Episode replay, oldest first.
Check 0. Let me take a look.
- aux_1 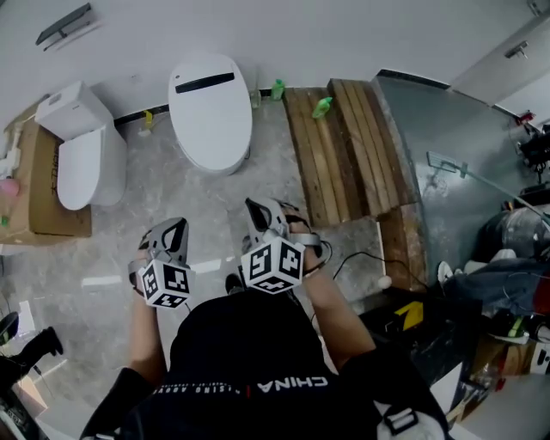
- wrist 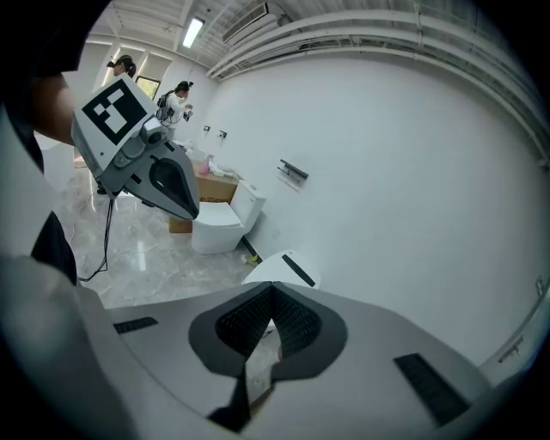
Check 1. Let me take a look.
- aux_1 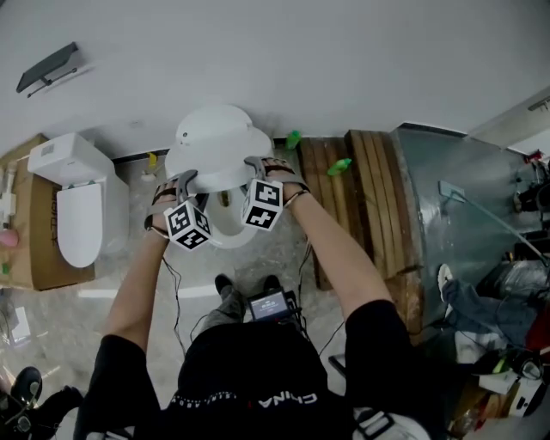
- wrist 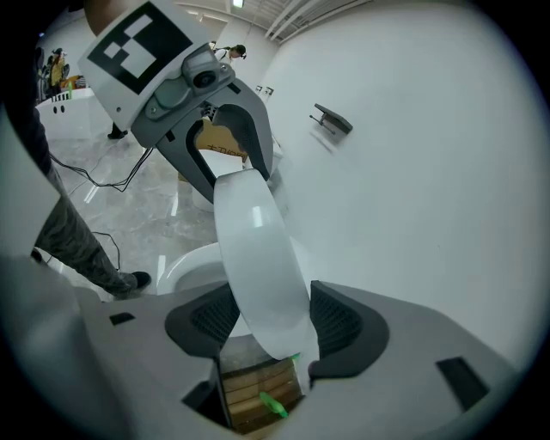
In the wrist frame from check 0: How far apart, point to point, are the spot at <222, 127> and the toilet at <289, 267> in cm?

I get 274.1cm.

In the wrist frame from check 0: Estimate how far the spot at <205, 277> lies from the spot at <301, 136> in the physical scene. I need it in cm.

It's about 160.0cm.

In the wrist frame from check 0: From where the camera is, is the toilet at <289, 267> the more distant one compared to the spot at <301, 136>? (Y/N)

N

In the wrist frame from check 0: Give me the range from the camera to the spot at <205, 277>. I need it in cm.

Somewhere near 103.2cm.

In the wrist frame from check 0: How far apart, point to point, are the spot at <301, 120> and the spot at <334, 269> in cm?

Approximately 144.3cm.

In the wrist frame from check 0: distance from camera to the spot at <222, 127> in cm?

Estimated at 218.1cm.

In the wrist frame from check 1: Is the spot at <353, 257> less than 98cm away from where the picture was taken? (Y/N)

Y

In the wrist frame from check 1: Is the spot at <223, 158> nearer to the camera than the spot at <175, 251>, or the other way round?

the spot at <175, 251>

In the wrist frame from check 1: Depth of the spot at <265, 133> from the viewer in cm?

The spot at <265, 133> sits about 12.1cm away.

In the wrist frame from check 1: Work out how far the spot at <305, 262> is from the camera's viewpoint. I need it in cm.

I'd estimate 61.8cm.

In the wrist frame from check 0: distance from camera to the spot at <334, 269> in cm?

Its depth is about 94.1cm.

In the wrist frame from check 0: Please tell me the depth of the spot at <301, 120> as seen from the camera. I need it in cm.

It's about 113.5cm away.

